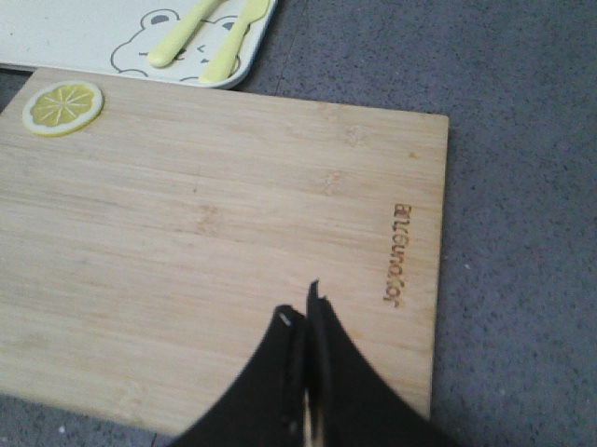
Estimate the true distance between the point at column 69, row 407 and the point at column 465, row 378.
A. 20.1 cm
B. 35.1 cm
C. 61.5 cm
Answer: A
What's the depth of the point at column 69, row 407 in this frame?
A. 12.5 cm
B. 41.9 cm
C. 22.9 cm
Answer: C
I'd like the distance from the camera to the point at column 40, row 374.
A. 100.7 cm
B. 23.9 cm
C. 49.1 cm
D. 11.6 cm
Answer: B
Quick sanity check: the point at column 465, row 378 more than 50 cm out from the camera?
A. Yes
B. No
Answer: B
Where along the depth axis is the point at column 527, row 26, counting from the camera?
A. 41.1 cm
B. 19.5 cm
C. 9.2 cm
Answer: A
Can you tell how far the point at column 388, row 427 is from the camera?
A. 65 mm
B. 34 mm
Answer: A
